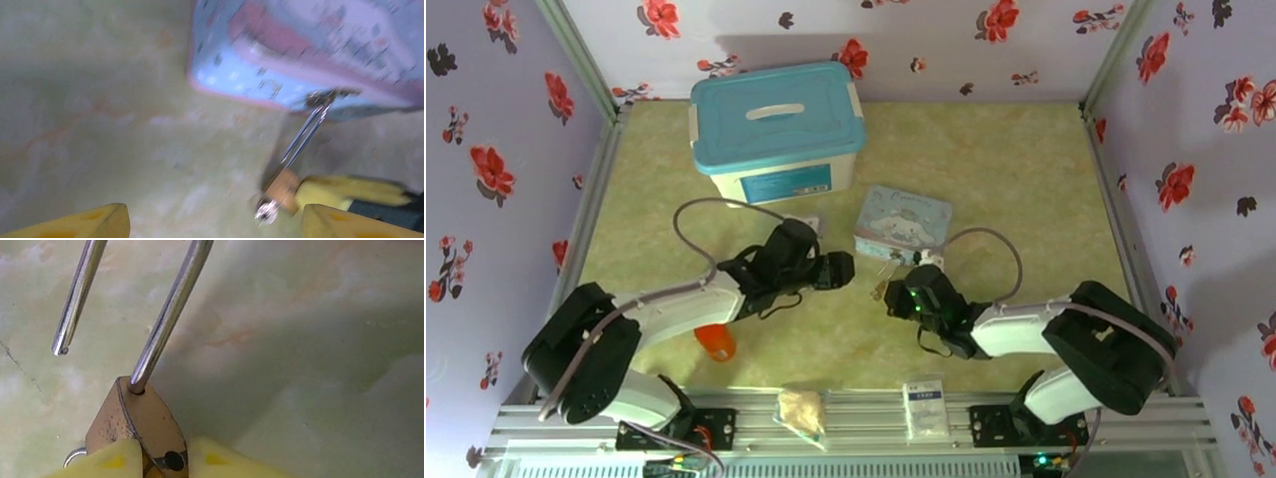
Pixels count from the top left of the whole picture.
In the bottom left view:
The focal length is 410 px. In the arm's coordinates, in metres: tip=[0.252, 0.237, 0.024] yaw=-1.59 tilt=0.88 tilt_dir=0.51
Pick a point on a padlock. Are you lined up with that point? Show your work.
Padlock: at (131, 420)
Spot straight below the gripper: (165, 461)
Gap right in the image ≈ -0.008 m
Gap up in the image ≈ 0.009 m
Image right, in the arm's axes = (cos(yaw), sin(yaw)) = (cos(-1.59), sin(-1.59)) = (-0.019, -1.000)
Image up, in the arm's axes = (-sin(yaw), cos(yaw)) = (1.000, -0.019)
Move = gap right × image right + gap up × image up = -0.008 × (-0.019, -1.000) + 0.009 × (1.000, -0.019) = (0.009, 0.008) m
New position = tip + move = (0.252, 0.237) + (0.009, 0.008) = (0.261, 0.245) m
Length of the move = √(0.009² + 0.008²) = 0.012 m
Lined up (within 0.02 m)? 0.012 < 0.02, so yes
